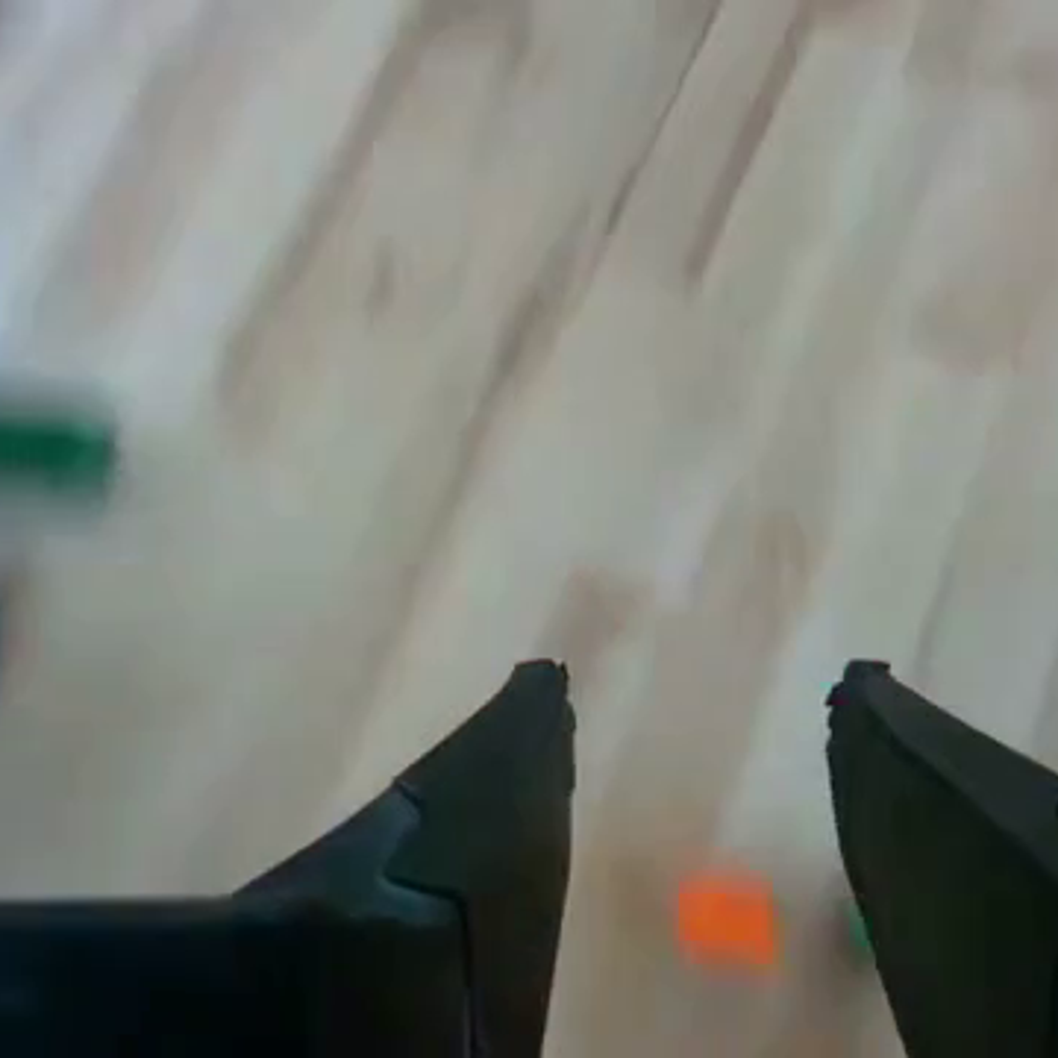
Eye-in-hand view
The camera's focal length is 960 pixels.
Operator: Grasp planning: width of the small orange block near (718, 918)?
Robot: around 0.033 m
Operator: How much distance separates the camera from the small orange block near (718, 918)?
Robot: around 0.320 m
